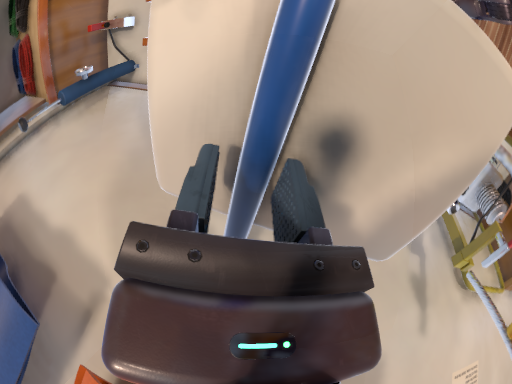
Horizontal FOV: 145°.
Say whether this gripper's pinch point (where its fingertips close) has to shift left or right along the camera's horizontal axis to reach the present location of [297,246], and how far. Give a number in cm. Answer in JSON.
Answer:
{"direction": "right", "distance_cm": 2.0}

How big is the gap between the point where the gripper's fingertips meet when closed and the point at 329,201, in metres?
0.07

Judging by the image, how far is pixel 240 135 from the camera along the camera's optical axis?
13.7cm

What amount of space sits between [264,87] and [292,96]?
0.57 inches

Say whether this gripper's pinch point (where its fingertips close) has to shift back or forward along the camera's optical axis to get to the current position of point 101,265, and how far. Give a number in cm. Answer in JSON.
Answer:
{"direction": "forward", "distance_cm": 10.1}

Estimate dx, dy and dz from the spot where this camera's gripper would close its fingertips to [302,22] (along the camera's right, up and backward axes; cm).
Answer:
(2.5, 5.9, 6.9)

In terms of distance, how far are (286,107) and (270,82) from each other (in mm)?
15

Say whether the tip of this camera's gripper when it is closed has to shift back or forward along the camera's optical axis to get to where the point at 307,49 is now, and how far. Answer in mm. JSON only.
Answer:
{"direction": "back", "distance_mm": 59}

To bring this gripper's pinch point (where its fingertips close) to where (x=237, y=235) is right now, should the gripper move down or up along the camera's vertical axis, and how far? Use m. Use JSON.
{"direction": "down", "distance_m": 0.052}

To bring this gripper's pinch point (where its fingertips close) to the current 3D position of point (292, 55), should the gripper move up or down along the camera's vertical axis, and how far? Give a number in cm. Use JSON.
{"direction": "up", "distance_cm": 4.8}

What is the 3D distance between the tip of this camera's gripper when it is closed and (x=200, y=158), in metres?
0.04

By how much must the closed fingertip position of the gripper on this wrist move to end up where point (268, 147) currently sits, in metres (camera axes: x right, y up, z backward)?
(0.012, 0.013, 0.018)

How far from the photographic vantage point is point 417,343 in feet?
0.74

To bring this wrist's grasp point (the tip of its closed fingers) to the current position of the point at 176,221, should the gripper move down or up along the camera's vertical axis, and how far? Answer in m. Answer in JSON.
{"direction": "down", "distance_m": 0.023}

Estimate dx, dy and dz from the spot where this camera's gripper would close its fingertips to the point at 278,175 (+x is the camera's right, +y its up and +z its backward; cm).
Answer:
(2.2, 0.1, -2.2)

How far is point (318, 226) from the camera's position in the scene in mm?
88

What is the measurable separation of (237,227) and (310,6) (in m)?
0.16

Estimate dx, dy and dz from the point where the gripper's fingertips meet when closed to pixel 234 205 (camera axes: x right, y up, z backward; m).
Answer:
(-0.012, -0.022, -0.026)

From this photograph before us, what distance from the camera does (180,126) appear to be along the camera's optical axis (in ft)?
0.47

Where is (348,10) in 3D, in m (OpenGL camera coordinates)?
(0.047, 0.093, -0.066)
